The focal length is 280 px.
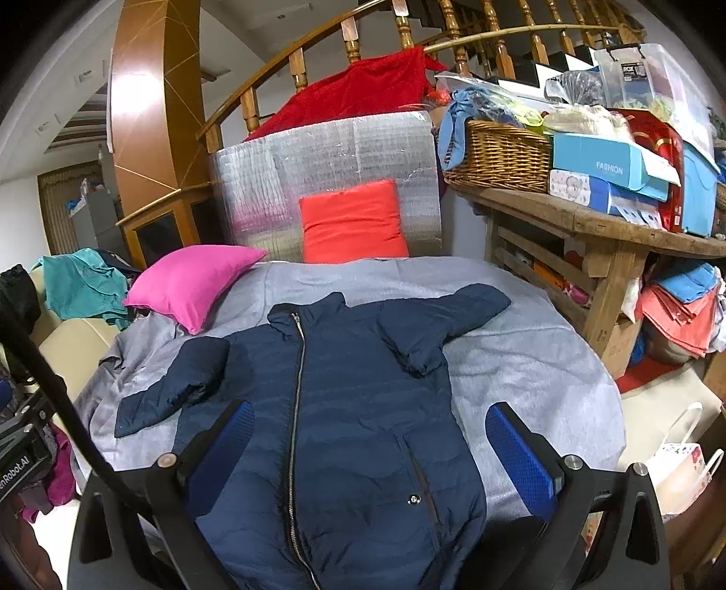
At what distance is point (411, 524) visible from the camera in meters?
0.245

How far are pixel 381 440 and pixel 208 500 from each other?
0.300 meters

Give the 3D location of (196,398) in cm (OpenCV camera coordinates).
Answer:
(-30.8, 14.2, 42.1)

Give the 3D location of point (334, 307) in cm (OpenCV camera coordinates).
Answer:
(-7.3, -2.7, 62.5)

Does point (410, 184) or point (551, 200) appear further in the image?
point (410, 184)

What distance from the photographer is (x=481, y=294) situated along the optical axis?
60.9 centimetres

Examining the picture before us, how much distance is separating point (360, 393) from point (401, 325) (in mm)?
152

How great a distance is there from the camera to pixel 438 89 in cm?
67.7

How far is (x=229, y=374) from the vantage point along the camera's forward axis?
0.507 m

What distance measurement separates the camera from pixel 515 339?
1.624 feet

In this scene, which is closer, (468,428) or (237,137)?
(468,428)

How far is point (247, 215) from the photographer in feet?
3.713

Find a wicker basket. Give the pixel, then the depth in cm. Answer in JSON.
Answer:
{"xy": [504, 157], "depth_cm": 64.3}

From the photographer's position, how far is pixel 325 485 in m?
0.296

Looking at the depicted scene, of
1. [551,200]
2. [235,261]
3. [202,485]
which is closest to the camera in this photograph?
[202,485]

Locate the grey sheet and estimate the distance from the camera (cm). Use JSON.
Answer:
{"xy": [536, 363], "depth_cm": 42.2}

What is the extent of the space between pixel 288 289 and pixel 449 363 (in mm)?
550

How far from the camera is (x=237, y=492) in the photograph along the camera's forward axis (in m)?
0.290

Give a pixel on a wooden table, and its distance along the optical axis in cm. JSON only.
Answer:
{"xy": [590, 227], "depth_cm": 38.4}

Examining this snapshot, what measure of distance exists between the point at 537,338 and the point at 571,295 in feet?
1.511
